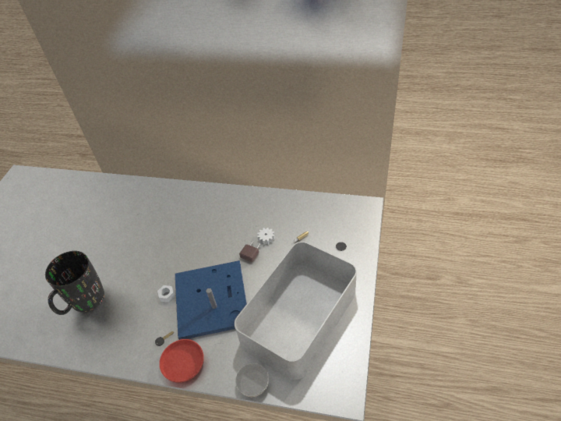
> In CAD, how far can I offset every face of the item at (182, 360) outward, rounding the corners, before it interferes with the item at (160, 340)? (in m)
0.022 m
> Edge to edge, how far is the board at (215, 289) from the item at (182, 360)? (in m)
0.007 m
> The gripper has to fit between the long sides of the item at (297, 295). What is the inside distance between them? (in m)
0.148 m
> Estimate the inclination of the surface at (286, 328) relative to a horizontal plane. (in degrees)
0 deg
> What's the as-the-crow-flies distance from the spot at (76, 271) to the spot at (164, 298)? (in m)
0.212 m
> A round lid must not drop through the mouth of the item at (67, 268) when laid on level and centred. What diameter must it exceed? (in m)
0.087 m
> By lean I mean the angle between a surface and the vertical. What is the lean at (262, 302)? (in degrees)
1 deg
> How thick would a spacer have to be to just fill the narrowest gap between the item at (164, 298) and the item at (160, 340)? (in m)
0.075 m
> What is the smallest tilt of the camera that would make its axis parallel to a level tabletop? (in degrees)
48 deg
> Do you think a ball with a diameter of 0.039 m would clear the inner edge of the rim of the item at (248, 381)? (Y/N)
Y
